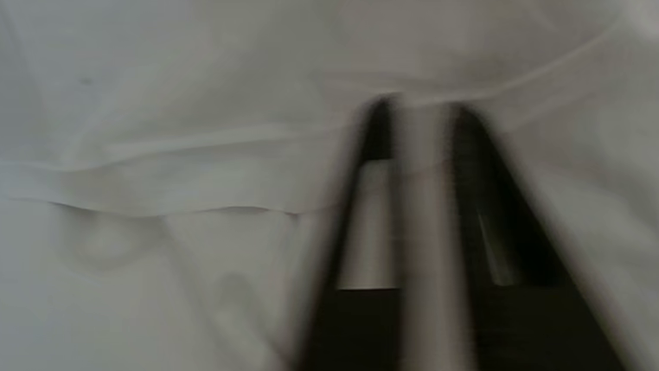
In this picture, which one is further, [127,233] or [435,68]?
[127,233]

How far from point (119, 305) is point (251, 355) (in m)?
0.049

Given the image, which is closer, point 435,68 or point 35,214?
point 435,68

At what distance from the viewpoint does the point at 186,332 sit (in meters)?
0.181

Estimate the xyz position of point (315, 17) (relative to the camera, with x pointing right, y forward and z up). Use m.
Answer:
(-0.004, 0.169, 0.051)

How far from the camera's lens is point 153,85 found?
7.65 inches

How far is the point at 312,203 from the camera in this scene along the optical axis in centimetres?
18.0

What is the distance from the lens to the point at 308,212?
18.2 centimetres

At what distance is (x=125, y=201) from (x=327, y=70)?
0.279 ft

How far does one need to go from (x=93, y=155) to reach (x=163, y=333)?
69 millimetres

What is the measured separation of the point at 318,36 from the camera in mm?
171

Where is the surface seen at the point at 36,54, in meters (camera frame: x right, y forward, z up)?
(-0.101, 0.201, 0.046)

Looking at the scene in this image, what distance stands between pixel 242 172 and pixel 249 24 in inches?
1.88

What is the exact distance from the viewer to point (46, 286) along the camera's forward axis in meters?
0.203

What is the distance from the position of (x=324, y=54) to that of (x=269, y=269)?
69 millimetres

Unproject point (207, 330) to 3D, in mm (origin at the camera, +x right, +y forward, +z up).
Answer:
(-37, 178, -44)

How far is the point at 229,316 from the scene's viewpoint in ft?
0.577

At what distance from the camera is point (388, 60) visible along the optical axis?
0.165 metres

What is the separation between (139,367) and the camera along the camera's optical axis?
0.182m

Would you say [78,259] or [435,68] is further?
[78,259]

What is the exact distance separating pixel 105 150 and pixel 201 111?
41 millimetres
